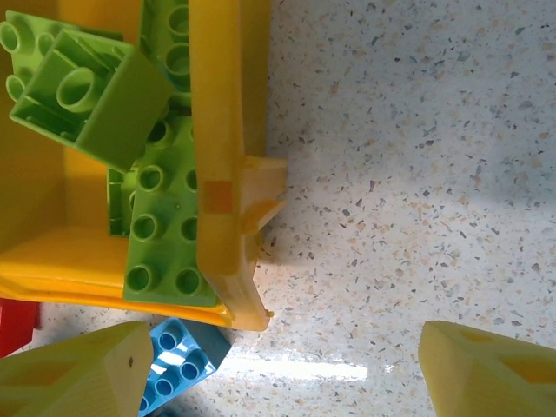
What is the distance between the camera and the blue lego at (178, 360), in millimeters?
152 mm
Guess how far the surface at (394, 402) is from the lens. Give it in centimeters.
15.4 cm
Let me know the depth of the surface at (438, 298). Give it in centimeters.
14.4 cm
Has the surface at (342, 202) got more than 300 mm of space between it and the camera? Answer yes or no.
no
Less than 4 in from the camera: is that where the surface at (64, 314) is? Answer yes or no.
no
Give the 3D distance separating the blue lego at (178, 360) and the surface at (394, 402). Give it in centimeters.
10.0 cm
